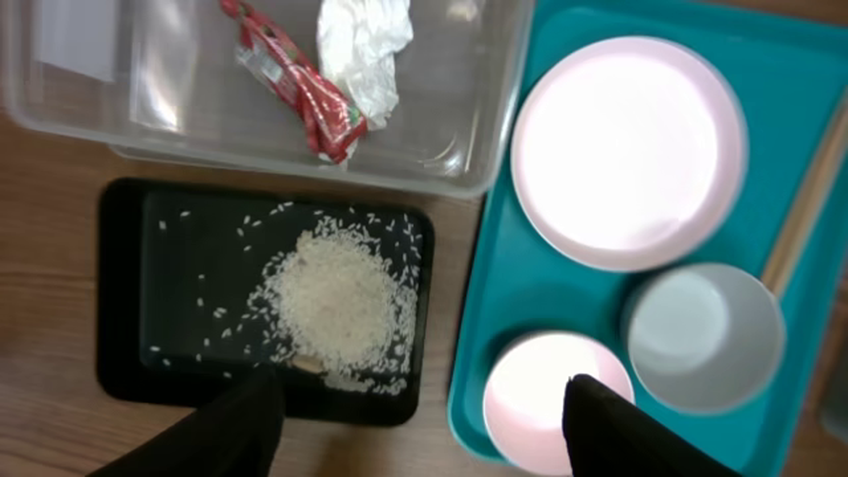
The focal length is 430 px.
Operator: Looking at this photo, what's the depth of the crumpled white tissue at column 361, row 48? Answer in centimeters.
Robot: Depth: 32.6 cm.
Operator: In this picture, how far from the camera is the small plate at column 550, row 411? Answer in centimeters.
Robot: The depth is 38.7 cm.
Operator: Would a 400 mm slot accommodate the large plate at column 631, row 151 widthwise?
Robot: Yes.
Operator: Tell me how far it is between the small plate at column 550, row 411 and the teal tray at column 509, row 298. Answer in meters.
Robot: It comes to 0.110 m.
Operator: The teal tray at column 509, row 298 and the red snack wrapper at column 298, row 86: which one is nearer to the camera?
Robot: Looks like the red snack wrapper.
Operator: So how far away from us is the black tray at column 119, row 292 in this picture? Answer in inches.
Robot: That's 14.3 in.
